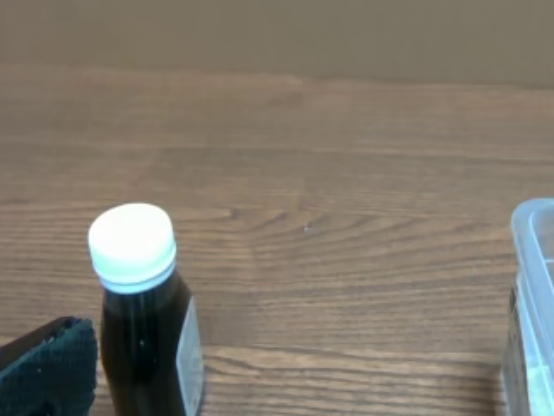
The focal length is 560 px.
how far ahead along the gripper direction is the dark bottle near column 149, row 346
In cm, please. approx. 8.7 cm
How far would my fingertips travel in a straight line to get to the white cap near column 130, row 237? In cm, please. approx. 13.9 cm
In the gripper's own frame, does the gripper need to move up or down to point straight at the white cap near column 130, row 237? down
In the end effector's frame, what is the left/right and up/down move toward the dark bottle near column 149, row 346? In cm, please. 8.0 cm to the left / 8.7 cm down
